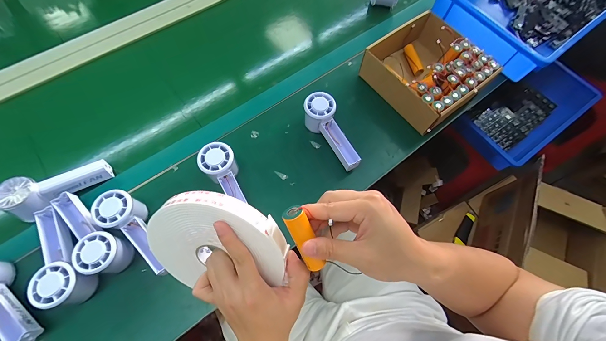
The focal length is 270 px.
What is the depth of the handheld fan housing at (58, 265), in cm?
40.0
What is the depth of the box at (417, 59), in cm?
53.4
